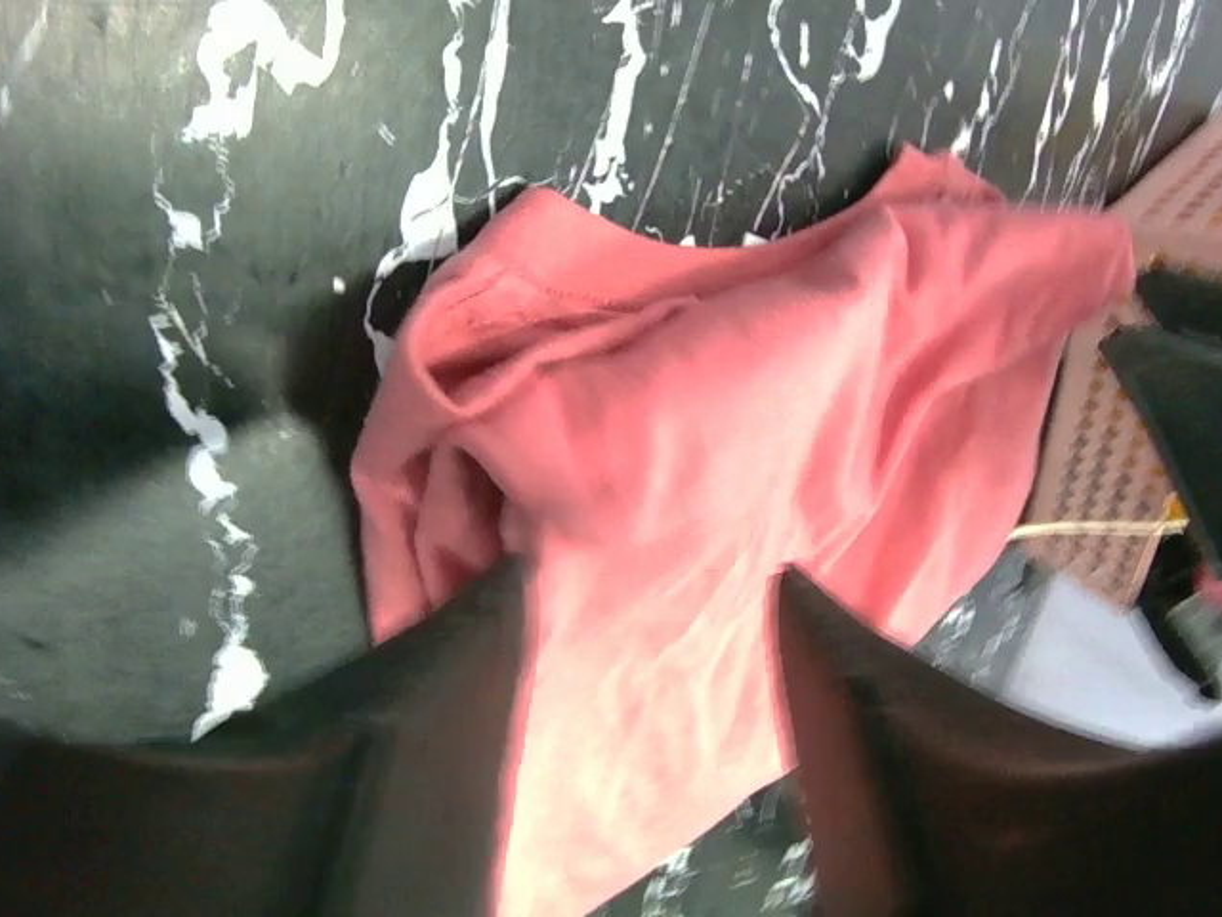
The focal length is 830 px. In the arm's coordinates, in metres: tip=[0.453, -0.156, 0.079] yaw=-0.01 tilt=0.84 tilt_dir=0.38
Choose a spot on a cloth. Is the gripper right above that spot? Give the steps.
Cloth: at (676, 419)
Where the gripper would land: (523, 485)
Offset right in the image ≈ 0.040 m
Offset up in the image ≈ 0.001 m
Image right, in the arm's axes = (cos(yaw), sin(yaw)) = (cos(-0.01), sin(-0.01)) = (1.000, -0.010)
Image up, in the arm's axes = (-sin(yaw), cos(yaw)) = (0.010, 1.000)
Move = offset right × image right + offset up × image up = 0.040 × (1.000, -0.010) + 0.001 × (0.010, 1.000) = (0.040, 0.001) m
New position = tip + move = (0.453, -0.156) + (0.040, 0.001) = (0.493, -0.155) m
Length of the move = √(0.040² + 0.001²) = 0.040 m
Lined up (within 0.02 m)? 0.040 ≥ 0.02, so no
